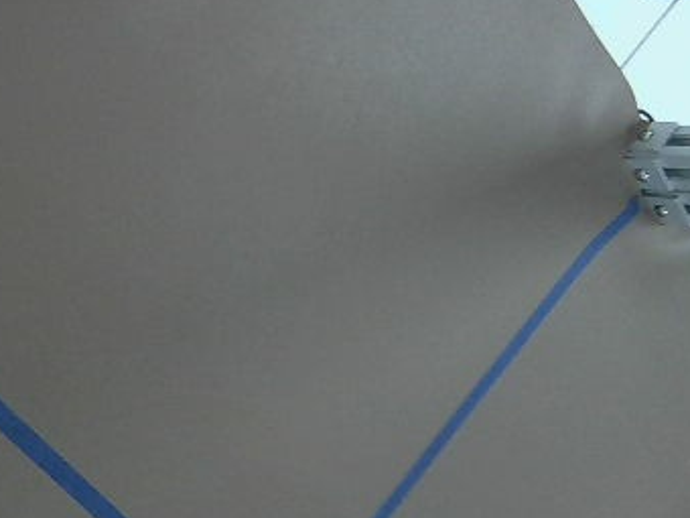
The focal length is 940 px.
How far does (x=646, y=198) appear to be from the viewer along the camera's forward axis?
0.64 metres

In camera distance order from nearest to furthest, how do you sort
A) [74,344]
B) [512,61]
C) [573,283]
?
1. [74,344]
2. [512,61]
3. [573,283]

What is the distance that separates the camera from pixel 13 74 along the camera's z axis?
396 millimetres

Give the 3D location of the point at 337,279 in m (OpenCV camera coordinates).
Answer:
(-0.004, 0.011, 0.512)

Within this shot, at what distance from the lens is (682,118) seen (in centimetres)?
82.7

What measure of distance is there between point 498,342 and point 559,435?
87 mm

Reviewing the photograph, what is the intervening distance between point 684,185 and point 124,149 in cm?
35.9

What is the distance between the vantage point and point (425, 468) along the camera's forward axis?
568 millimetres

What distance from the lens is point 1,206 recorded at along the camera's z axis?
0.40 meters

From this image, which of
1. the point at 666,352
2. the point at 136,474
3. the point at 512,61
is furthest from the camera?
the point at 666,352

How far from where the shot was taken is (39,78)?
40.3 centimetres

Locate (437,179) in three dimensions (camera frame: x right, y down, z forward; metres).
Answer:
(0.052, -0.045, 0.543)

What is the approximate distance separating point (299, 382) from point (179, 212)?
118 millimetres

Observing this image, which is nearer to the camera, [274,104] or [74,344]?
[74,344]

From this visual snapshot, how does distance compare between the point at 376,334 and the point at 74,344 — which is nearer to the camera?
the point at 74,344

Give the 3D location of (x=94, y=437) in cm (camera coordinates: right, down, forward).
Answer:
(-11.9, 8.5, 44.3)

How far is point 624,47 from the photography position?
775 mm

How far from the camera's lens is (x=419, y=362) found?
21.80 inches

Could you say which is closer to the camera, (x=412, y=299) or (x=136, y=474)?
(x=136, y=474)

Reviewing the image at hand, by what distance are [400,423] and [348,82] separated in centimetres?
19.7

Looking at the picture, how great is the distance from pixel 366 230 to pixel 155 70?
0.15m

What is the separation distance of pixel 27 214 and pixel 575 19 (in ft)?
1.17

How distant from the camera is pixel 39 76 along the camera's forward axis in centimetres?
40.3
